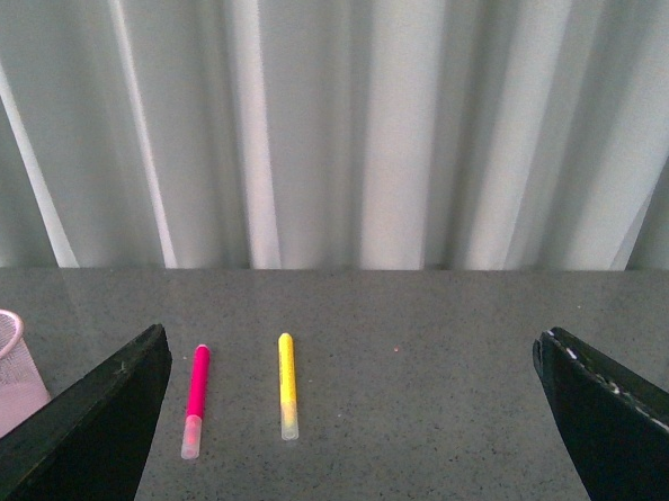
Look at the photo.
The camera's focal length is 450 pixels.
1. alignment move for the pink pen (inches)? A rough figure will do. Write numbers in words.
Left five inches, down eleven inches
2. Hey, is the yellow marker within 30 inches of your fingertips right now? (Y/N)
Y
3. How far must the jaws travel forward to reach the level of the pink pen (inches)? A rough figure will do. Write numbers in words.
Nine inches
